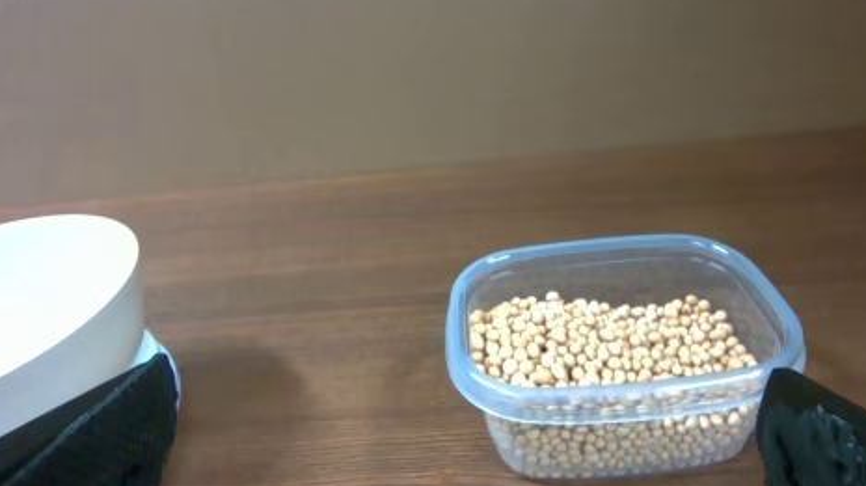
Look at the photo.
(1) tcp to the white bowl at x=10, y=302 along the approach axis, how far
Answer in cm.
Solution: 21.9 centimeters.
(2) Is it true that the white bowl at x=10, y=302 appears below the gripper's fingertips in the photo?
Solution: No.
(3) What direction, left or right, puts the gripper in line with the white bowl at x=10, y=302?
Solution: Left.
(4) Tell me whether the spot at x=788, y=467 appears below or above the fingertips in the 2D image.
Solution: Below.
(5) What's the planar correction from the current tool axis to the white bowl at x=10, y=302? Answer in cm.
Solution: 27.5 centimeters left, then 14.7 centimeters down.
